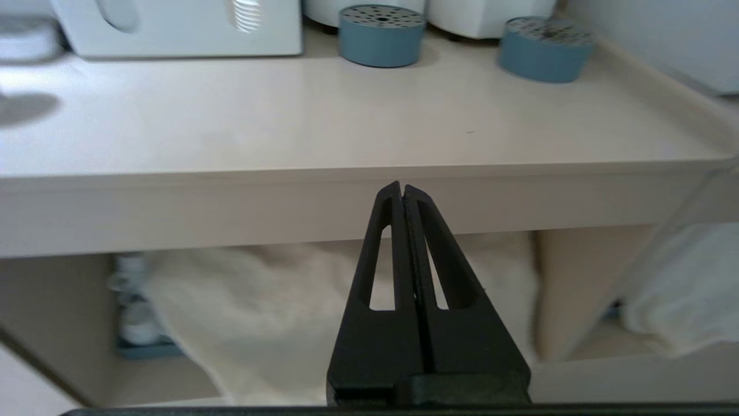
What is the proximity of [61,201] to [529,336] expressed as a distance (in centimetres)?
75.4

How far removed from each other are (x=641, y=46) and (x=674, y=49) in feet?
0.17

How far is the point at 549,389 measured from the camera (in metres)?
0.82

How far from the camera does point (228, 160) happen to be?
33.2cm

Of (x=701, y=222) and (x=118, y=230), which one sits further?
(x=701, y=222)

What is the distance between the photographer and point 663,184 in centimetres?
40.8

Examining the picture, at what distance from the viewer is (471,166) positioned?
352mm

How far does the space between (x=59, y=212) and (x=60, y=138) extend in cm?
6.9

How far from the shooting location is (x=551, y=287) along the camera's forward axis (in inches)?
27.62

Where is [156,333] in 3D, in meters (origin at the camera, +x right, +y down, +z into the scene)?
(-0.379, 0.216, 0.660)

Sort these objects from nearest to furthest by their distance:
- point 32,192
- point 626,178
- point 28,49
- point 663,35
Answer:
1. point 32,192
2. point 626,178
3. point 28,49
4. point 663,35

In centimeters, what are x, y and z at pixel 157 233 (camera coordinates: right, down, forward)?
(-20.7, 2.1, 36.3)

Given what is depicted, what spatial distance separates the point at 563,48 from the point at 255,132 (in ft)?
1.30

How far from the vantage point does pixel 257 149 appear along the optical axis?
34.8 cm

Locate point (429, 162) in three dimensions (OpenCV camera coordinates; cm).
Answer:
(5.4, -4.5, 34.9)

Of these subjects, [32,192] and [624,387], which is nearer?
[32,192]

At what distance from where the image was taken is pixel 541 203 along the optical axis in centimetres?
40.2

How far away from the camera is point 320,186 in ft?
1.13

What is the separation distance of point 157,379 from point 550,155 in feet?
2.37

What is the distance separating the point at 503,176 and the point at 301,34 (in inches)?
12.98

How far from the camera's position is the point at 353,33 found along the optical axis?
1.613 ft

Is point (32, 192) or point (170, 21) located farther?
point (170, 21)

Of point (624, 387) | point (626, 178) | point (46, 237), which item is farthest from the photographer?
point (624, 387)
